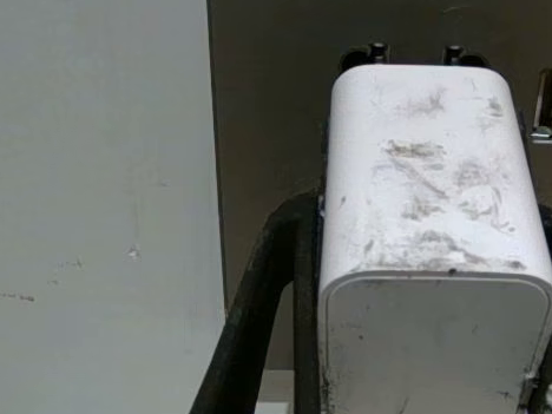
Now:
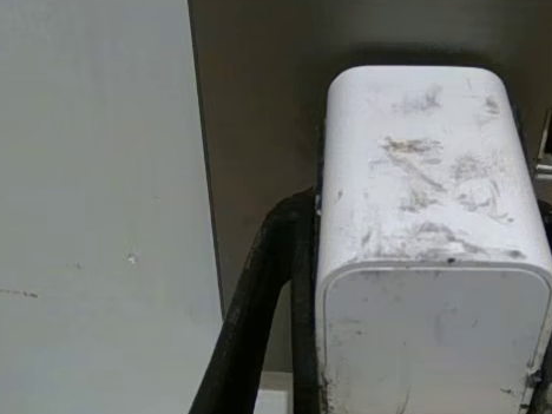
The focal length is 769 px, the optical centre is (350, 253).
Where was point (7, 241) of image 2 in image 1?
[8, 238]
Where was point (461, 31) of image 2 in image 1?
out of view
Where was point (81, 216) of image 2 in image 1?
[85, 208]
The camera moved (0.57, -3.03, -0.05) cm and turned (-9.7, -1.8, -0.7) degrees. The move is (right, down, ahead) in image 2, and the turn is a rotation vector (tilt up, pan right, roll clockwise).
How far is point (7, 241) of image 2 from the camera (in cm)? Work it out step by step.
In image 1: (8, 238)
Lens distortion: small
Without the rotation = (8, 238) rotated by (9.7, 1.8, 0.7) degrees = (32, 103)
Parallax in y = 103 − 241 = -138 px
Pixels from centre = 103 − 253 = -150 px
Depth = (focal length × move down − pixels from centre × move ahead) ÷ parallax = (769 × (-3.03) − (-150) × (-0.05)) ÷ (-138) = (-2330.07 − 7.5) ÷ (-138) = -2337.57 ÷ (-138) = 16.9 cm
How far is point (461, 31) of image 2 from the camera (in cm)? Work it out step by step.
In image 1: out of view, so can't triangulate
Depth ≈ 12.2 cm
